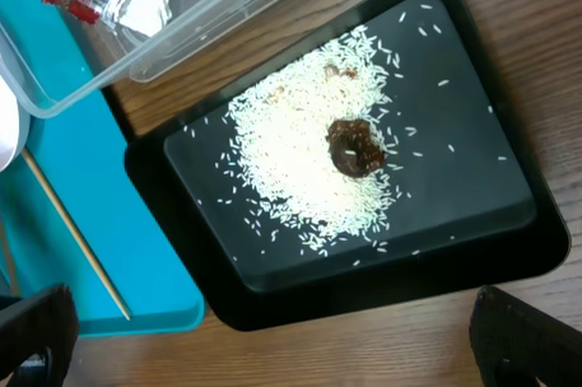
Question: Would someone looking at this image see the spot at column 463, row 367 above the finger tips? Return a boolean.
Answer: false

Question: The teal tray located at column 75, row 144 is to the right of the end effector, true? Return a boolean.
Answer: false

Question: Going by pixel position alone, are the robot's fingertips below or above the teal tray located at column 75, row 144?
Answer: below

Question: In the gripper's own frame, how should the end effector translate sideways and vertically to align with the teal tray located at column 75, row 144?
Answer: 7.7 inches left, then 3.5 inches down

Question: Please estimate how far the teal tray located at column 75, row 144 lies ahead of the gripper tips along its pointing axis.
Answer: 11.9 inches

